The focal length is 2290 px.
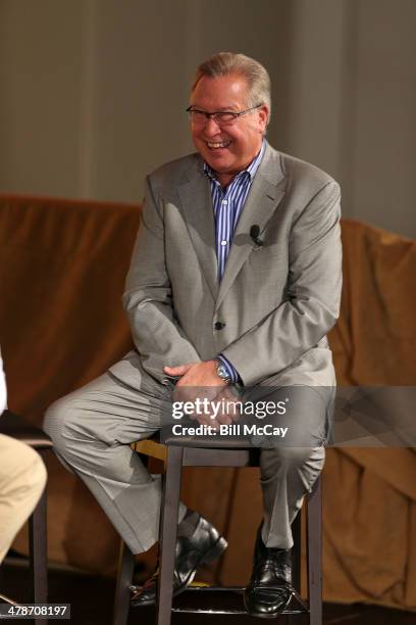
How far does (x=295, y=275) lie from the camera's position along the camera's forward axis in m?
6.08

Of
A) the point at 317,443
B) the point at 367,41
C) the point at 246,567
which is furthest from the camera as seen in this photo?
the point at 367,41

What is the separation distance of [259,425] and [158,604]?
515 millimetres

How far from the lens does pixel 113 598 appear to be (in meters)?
7.26

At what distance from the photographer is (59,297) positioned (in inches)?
306

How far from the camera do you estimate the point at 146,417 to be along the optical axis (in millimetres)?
6066

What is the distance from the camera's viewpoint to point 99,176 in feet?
40.5

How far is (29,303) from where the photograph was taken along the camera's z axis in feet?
25.7

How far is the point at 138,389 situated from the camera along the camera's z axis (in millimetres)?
6129

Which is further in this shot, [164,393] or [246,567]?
[246,567]

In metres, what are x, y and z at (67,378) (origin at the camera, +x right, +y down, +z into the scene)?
(-0.48, 0.22, 7.78)

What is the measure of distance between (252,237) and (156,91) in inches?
239

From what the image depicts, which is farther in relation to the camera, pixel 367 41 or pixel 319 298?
pixel 367 41

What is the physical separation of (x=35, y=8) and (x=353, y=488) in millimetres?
5650

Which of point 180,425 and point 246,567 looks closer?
point 180,425

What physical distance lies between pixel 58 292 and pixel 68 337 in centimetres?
16

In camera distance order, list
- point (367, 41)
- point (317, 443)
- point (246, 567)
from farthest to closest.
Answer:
point (367, 41) > point (246, 567) > point (317, 443)

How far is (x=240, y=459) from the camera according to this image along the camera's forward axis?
572 cm

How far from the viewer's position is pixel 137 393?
20.1ft

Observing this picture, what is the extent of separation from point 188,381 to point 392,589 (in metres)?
1.72

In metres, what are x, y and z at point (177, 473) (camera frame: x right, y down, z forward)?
(-0.07, 0.40, 5.68)

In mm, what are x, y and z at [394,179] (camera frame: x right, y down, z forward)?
(897, -642, 11039)

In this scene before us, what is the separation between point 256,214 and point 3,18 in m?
6.59
